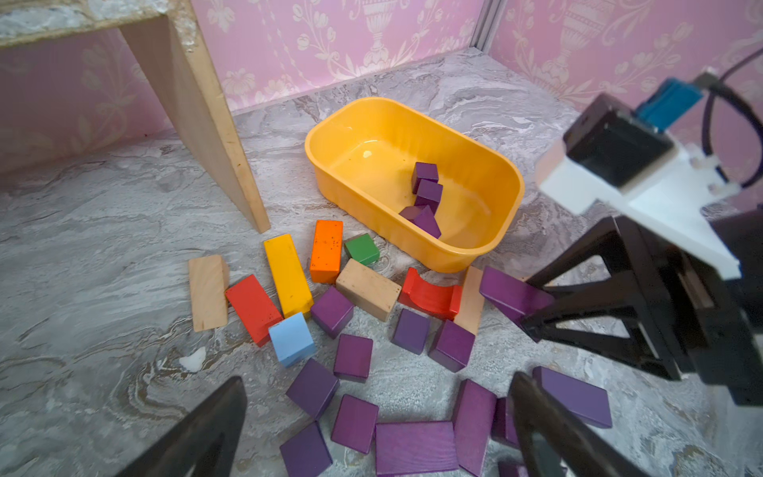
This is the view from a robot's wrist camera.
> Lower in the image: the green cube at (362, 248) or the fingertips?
The fingertips.
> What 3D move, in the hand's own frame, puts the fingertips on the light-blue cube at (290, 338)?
Left 2.9 in, then down 3.5 in, then forward 4.1 in.
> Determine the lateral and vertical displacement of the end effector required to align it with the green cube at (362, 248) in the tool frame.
Left 0.7 in, then down 2.4 in.
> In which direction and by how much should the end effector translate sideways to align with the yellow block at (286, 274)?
Left 3.7 in.
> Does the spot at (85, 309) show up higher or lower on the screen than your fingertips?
Higher.
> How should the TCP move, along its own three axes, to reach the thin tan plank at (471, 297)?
Right 3.8 in, then down 3.7 in, then forward 6.3 in.
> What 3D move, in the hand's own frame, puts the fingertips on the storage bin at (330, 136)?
Left 2.5 in, then up 1.4 in, then forward 11.9 in.
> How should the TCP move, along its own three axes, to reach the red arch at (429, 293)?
Right 2.1 in, then down 3.6 in, then forward 6.4 in.
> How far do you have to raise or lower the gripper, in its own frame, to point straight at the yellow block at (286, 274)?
Down 2.8 in.
